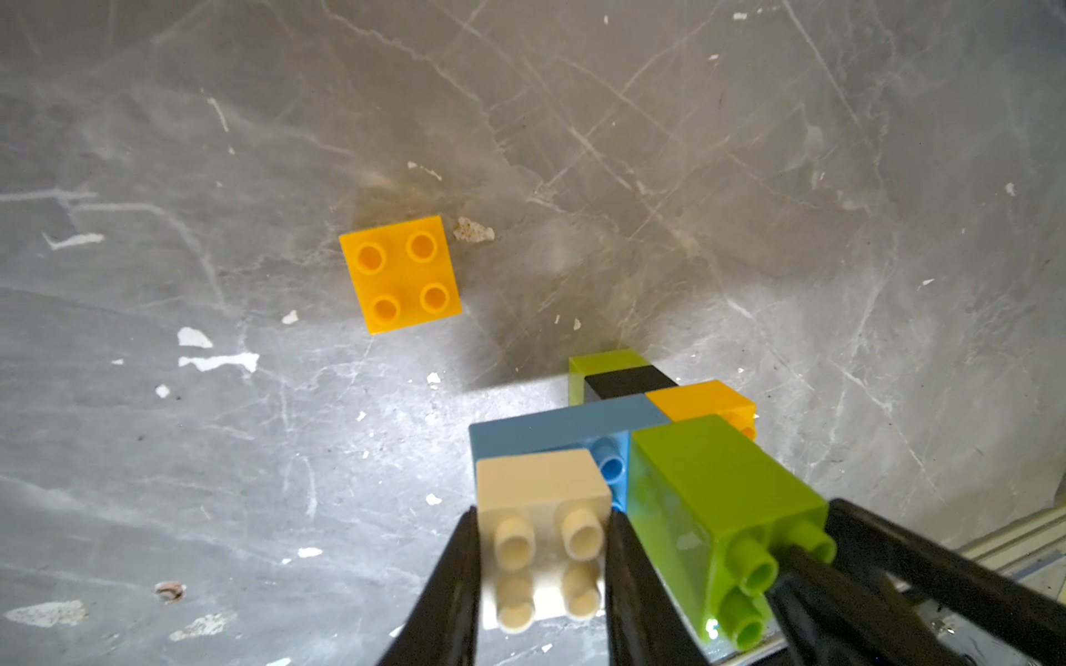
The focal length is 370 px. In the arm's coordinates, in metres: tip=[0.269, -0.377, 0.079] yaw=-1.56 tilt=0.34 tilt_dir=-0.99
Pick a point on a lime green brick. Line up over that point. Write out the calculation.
Lime green brick: at (719, 509)
Where the gripper would land: (536, 535)
Error right in the image: about 0.038 m
Error up in the image: about 0.015 m
Image right, in the arm's axes = (cos(yaw), sin(yaw)) = (cos(-1.56), sin(-1.56)) = (0.011, -1.000)
Image up, in the arm's axes = (-sin(yaw), cos(yaw)) = (1.000, 0.011)
Move = error right * image right + error up * image up = 0.038 * (0.011, -1.000) + 0.015 * (1.000, 0.011) = (0.015, -0.038) m
New position = tip + move = (0.269, -0.377) + (0.015, -0.038) = (0.284, -0.415) m
Distance to move = sqrt(0.015^2 + (-0.038)^2) = 0.041 m
Lined up to begin with (within 0.02 m)? 0.041 >= 0.02, so no
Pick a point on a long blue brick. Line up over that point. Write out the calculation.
Long blue brick: at (594, 426)
Where the gripper would land: (536, 535)
Error right in the image: about 0.026 m
Error up in the image: about 0.013 m
Image right, in the arm's axes = (cos(yaw), sin(yaw)) = (cos(-1.56), sin(-1.56)) = (0.011, -1.000)
Image up, in the arm's axes = (-sin(yaw), cos(yaw)) = (1.000, 0.011)
Move = error right * image right + error up * image up = 0.026 * (0.011, -1.000) + 0.013 * (1.000, 0.011) = (0.013, -0.026) m
New position = tip + move = (0.269, -0.377) + (0.013, -0.026) = (0.282, -0.403) m
Distance to move = sqrt(0.013^2 + (-0.026)^2) = 0.029 m
Lined up to begin with (within 0.02 m)? 0.029 >= 0.02, so no
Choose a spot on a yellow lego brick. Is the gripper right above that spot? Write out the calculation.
Yellow lego brick: at (397, 257)
Where the gripper would land: (536, 535)
Error right in the image: about -0.030 m
Error up in the image: about 0.061 m
Image right, in the arm's axes = (cos(yaw), sin(yaw)) = (cos(-1.56), sin(-1.56)) = (0.011, -1.000)
Image up, in the arm's axes = (-sin(yaw), cos(yaw)) = (1.000, 0.011)
Move = error right * image right + error up * image up = -0.030 * (0.011, -1.000) + 0.061 * (1.000, 0.011) = (0.061, 0.031) m
New position = tip + move = (0.269, -0.377) + (0.061, 0.031) = (0.330, -0.346) m
Distance to move = sqrt(0.061^2 + 0.031^2) = 0.068 m
Lined up (within 0.02 m)? 0.068 >= 0.02, so no
